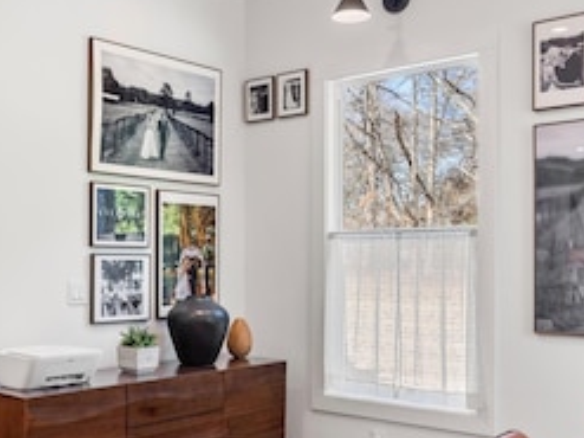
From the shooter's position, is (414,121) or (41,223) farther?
(414,121)

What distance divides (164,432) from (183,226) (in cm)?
136

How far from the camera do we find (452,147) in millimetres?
4508

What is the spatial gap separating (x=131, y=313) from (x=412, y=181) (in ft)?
5.75

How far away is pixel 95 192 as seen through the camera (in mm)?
4132

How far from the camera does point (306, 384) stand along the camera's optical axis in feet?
15.7

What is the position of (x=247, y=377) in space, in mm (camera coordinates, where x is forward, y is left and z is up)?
(4328, 261, -886)

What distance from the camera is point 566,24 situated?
13.4 ft

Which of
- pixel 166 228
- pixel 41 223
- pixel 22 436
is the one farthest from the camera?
pixel 166 228

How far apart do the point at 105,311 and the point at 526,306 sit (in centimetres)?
216

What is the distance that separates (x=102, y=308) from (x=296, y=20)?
2170 mm

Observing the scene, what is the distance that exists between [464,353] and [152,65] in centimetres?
235

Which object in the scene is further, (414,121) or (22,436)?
(414,121)

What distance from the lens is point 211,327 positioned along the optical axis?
4219 mm

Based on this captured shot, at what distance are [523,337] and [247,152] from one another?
2053mm

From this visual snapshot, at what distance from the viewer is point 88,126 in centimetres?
412

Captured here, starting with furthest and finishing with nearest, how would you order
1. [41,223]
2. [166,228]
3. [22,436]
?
[166,228]
[41,223]
[22,436]

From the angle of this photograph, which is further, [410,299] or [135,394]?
[410,299]

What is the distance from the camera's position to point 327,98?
4852 mm

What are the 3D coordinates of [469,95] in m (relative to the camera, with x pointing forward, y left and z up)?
(4.48, -0.91, 0.64)

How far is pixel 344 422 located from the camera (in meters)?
4.64

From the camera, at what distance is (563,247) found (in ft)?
13.2

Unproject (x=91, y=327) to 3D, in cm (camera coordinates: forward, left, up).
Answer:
(409, 109, -59)
